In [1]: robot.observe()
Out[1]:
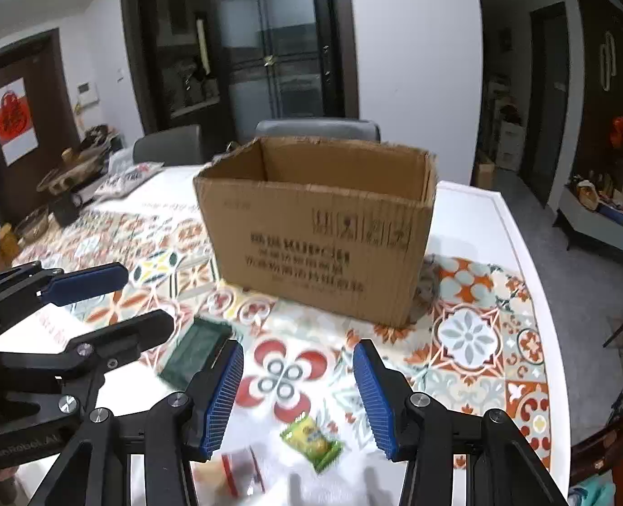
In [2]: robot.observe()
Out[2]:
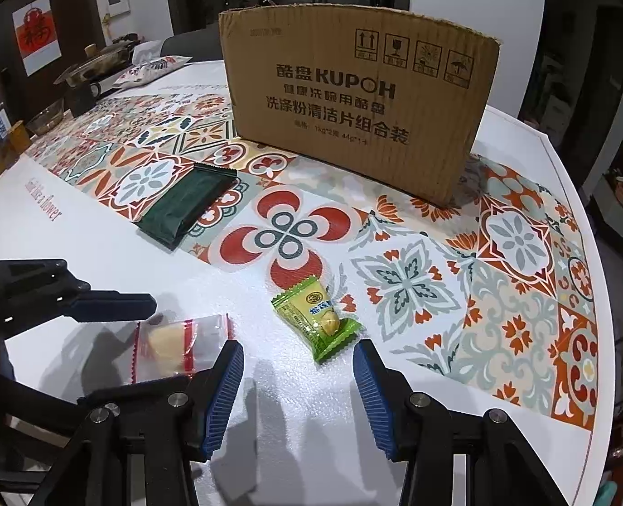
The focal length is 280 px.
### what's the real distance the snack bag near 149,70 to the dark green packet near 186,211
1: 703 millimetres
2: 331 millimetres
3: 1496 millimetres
1

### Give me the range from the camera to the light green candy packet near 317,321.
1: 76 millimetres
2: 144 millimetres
2

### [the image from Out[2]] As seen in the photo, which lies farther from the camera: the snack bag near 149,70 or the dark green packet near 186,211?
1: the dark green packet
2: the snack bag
2

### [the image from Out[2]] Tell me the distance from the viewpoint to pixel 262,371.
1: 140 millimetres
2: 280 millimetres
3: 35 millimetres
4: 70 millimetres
1

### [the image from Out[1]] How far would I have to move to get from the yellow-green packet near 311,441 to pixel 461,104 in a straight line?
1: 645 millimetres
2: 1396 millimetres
2

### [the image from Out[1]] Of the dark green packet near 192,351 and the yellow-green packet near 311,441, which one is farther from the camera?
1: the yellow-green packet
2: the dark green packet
2

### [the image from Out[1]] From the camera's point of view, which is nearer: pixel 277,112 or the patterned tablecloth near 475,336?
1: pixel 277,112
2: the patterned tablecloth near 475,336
2

